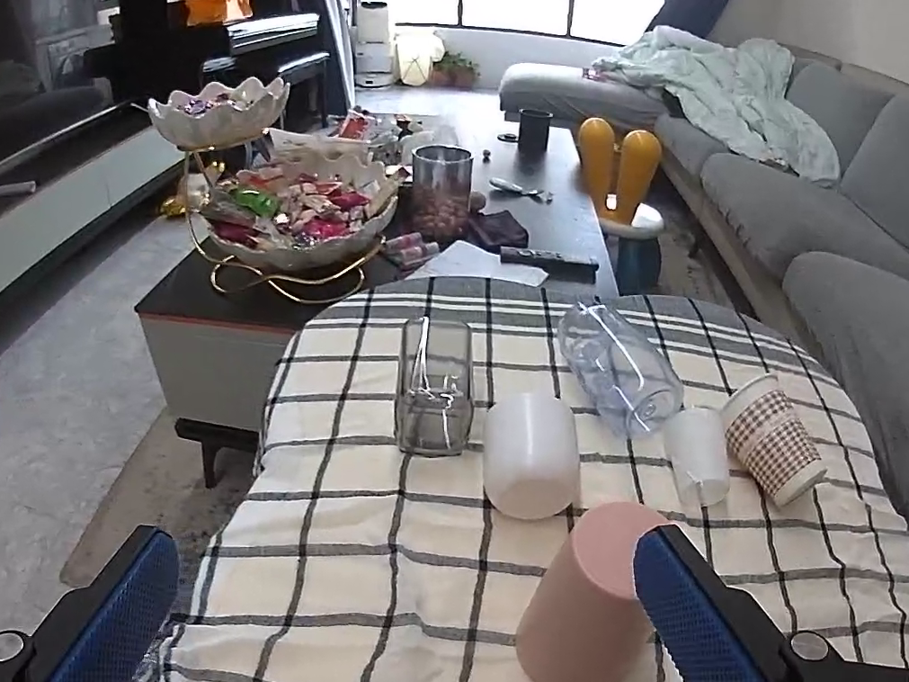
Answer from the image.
[request] Tell me the width of the white cup seen at (530, 435) in the real world. Use inches. Number only.
[reply] 2.5
[request] Checking: how far is the pink cup seen at (584, 629) from the white cup seen at (530, 435), in inches? Number only.
[reply] 5.8
[request] Which is closer to the camera if you compare the pink cup seen at (584, 629) and the checked paper cup seen at (764, 430)?
[reply] pink cup
[request] Where along the depth axis is the white cup seen at (530, 435), counting from the camera, in inches? Number only.
[reply] 13.9
